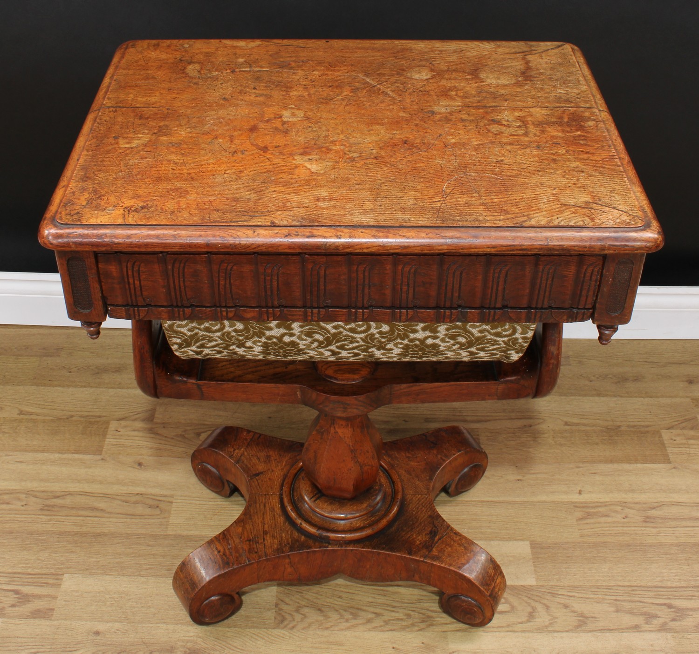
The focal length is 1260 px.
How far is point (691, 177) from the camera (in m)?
1.88
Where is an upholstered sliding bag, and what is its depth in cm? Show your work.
Pixel: (350, 340)
Endpoints: (168, 340), (529, 340)
Apparent size = 529 − 168 = 361 px
Physical size ≈ 38.8 cm
Depth = focal length × physical size ÷ apparent size = 1260 × 38.8 ÷ 361 = 135.4 cm
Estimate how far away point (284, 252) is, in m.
1.19
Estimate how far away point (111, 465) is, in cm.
178.6
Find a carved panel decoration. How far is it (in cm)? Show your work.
Pixel: (349, 287)
Endpoints: (105, 287), (598, 284)
Apparent size = √((598 − 105)² + (287 − 284)²) = 493 px
Physical size ≈ 48.0 cm
Depth = focal length × physical size ÷ apparent size = 1260 × 48.0 ÷ 493 = 122.7 cm
